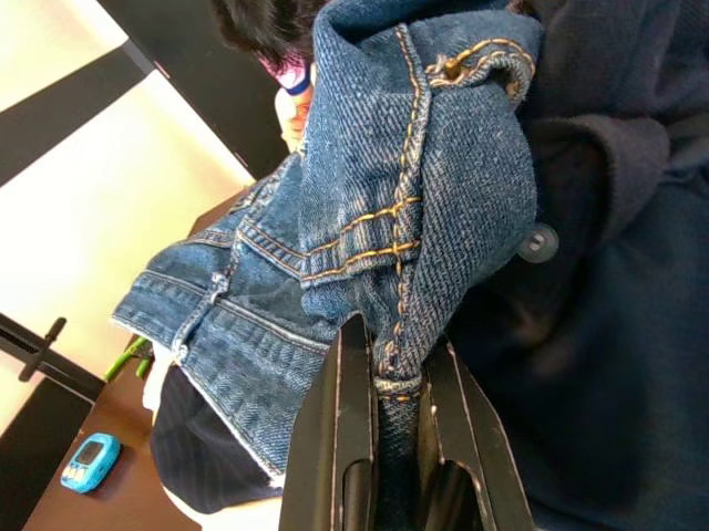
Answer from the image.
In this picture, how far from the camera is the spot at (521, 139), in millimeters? It's roughly 82 millimeters from the lens.
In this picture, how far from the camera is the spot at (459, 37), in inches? I'd estimate 3.6 inches.
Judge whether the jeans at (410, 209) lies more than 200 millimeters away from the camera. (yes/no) no
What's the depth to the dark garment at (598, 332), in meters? Estimated at 0.091 meters.
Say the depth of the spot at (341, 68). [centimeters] Depth: 9.2 centimeters.
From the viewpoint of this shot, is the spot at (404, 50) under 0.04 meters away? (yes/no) no
